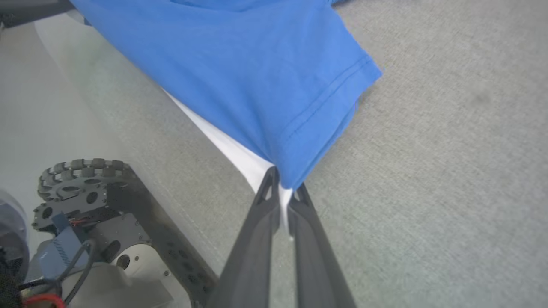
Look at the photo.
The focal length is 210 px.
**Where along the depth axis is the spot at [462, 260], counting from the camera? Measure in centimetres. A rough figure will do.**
12 centimetres

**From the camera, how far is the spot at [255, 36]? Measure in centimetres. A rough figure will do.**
17 centimetres

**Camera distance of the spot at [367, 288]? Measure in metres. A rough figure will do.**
0.12 metres

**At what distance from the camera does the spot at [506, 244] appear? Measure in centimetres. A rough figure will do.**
12 centimetres

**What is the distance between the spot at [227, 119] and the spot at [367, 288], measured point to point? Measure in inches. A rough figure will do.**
5 inches

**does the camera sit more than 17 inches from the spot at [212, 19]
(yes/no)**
no

